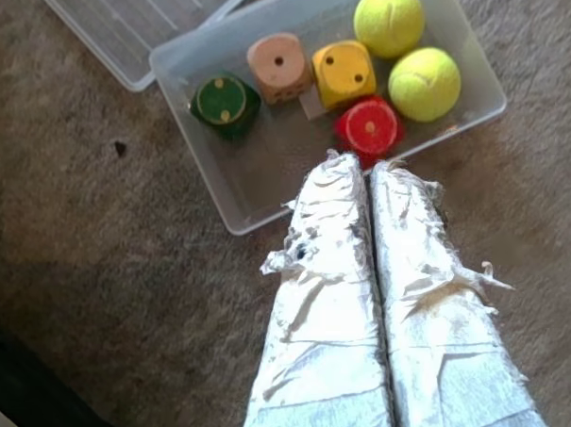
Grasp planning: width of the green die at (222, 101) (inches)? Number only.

2.3

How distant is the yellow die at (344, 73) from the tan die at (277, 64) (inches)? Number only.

2.4

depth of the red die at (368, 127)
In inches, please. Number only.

21.5

